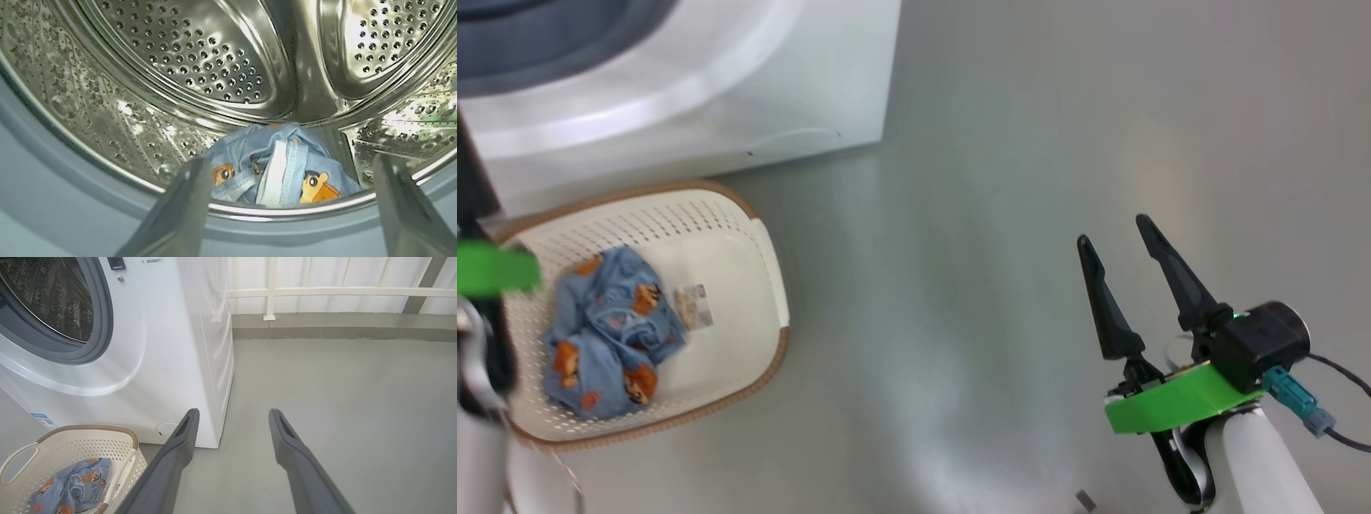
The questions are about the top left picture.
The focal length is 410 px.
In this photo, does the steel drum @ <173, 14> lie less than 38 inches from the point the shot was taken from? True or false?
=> True.
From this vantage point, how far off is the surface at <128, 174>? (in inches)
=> 10.2 inches.
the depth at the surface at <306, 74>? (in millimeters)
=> 482 millimeters.
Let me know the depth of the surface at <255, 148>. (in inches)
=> 13.3 inches.
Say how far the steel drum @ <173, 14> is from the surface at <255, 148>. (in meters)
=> 0.214 meters.
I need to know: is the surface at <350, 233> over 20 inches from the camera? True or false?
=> False.
